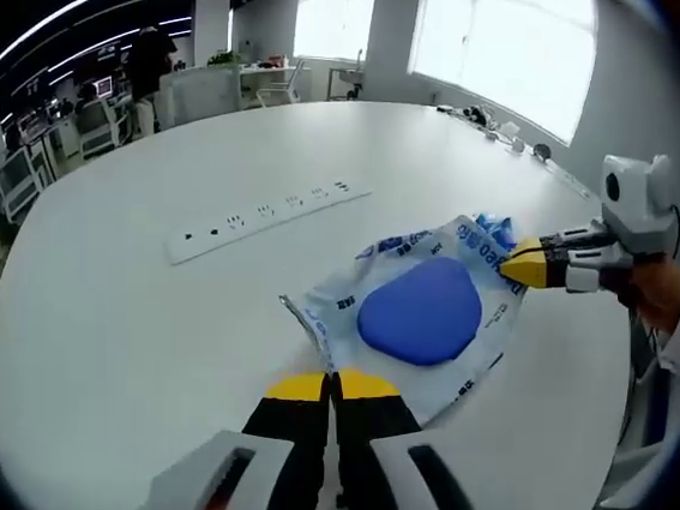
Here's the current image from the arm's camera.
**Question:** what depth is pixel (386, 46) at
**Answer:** Around 2057 millimetres

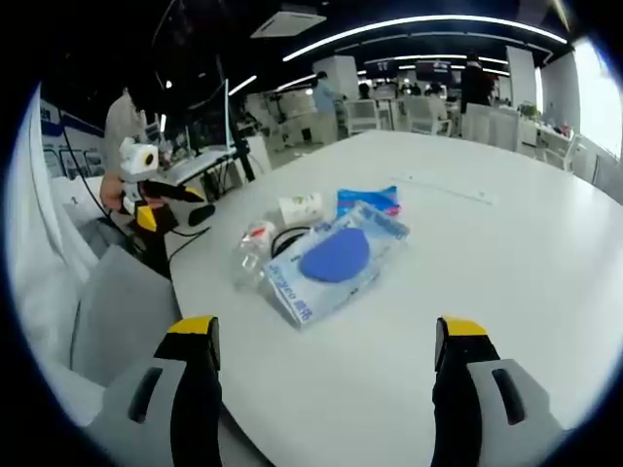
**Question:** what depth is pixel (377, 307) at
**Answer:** Around 237 millimetres

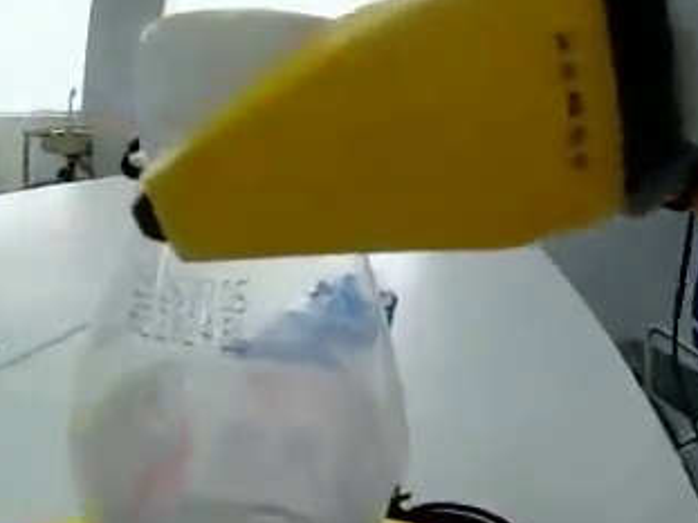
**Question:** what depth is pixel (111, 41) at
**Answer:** Around 2623 millimetres

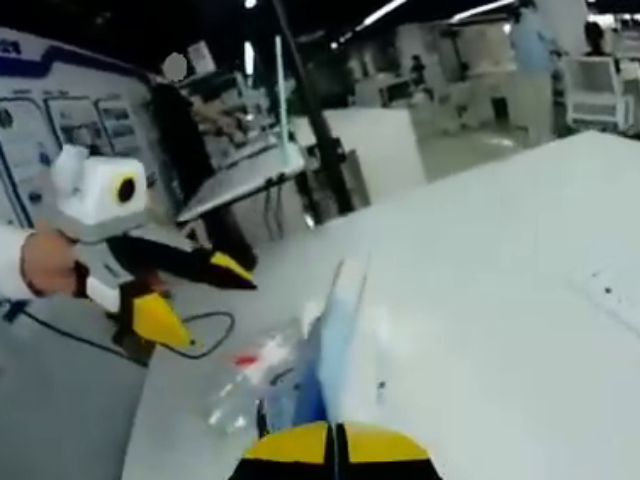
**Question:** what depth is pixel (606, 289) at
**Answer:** Around 317 millimetres

